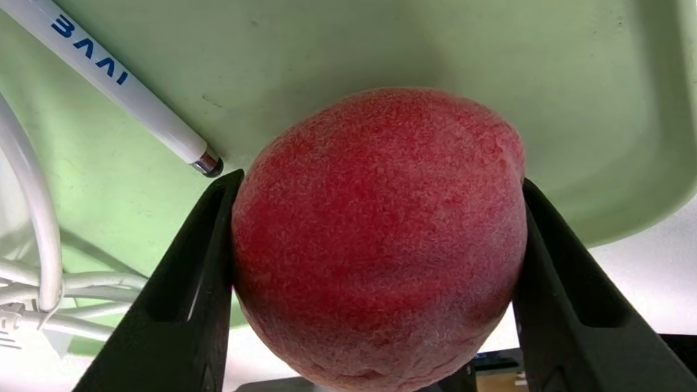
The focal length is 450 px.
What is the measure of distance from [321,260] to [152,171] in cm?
9.4

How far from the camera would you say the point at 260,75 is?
11.9 cm

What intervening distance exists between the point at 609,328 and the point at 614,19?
0.069 m

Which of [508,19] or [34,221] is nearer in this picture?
[508,19]

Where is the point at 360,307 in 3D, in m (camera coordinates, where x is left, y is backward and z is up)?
(-0.002, -0.085, -0.021)

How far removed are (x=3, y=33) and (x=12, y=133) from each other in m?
0.027

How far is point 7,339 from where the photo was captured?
8.95 inches

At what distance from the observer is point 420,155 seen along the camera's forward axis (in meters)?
0.089

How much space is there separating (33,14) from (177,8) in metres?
0.032

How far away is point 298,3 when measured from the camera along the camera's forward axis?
10.2 cm

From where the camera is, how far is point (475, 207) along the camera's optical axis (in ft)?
0.288

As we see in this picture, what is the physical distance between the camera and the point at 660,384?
6.9 centimetres

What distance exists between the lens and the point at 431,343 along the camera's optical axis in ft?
0.287

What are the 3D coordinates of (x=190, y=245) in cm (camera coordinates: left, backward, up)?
(3.4, -9.5, -1.1)

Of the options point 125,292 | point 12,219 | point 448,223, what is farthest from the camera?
point 125,292

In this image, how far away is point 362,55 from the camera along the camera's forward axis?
0.371 ft

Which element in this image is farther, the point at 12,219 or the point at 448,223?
the point at 12,219

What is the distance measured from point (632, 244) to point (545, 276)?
118mm

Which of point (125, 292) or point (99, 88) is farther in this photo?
point (125, 292)

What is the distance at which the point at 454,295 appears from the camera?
0.283 ft

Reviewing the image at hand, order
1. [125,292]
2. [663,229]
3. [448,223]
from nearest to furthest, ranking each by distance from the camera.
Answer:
[448,223] < [663,229] < [125,292]

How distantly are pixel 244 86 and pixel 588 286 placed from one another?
3.77 inches

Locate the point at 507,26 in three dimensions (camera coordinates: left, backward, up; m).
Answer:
(-0.037, -0.105, 0.039)
